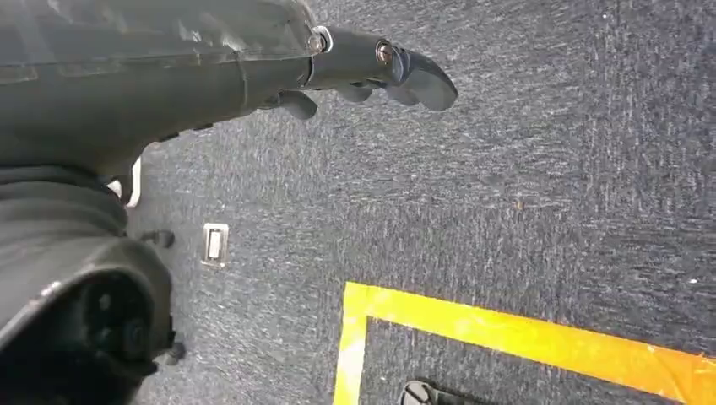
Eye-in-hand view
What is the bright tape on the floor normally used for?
Marking out an area

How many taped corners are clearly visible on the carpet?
Just one

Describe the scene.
A dark robotic hand and other dark robot parts reach in from the left over a grey carpeted floor. Yellow-orange tape forms a corner on the carpet, with part of a black object at the bottom edge. A small rectangular plate with a pale rim is set in the floor near the robot.

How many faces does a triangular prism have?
Five faces

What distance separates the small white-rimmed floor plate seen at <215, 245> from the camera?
approx. 100.9cm

